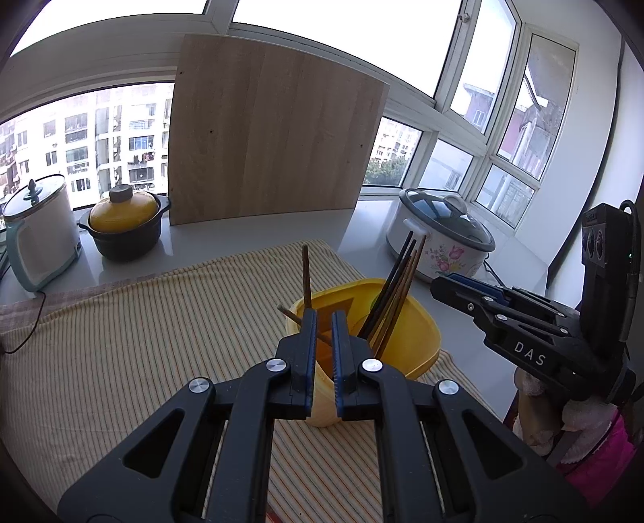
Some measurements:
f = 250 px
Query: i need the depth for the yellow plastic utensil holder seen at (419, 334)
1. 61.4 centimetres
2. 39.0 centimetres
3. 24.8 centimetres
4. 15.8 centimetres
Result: 3
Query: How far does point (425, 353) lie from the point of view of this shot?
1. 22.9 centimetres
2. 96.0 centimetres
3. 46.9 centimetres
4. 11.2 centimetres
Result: 1
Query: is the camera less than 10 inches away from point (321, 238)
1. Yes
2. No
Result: 2
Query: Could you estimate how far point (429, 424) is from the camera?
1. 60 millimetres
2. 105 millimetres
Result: 1
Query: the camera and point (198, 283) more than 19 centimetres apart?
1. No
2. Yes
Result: 2
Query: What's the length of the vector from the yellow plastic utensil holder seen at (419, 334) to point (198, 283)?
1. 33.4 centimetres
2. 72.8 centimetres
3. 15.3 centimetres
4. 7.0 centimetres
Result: 1
